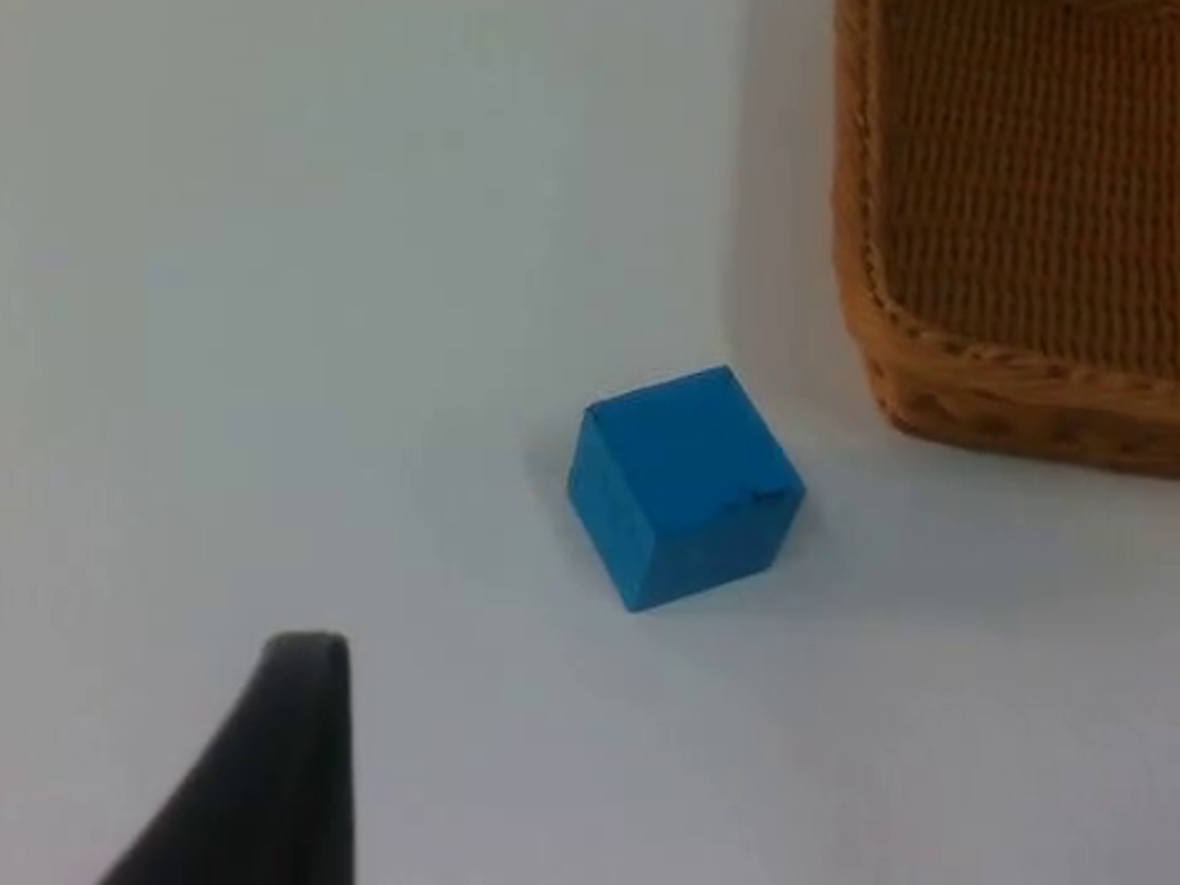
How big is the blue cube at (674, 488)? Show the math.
Real size ≈ 6.9 cm
Opposite edges: (579, 520), (784, 452)
Size in the image = sqrt((784 - 579)^2 + (520 - 452)^2) = 216 px
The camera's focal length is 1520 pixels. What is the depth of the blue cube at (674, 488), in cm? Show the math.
Depth = focal length * real size / size in the image = 1520 * 6.9 / 216 = 48.6 cm
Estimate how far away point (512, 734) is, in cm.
44.5
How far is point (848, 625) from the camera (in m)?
0.47
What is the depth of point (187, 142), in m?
0.59
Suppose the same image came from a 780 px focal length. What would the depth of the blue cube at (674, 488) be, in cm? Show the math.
Depth = focal length * real size / size in the image = 780 * 6.9 / 216 = 24.9 cm
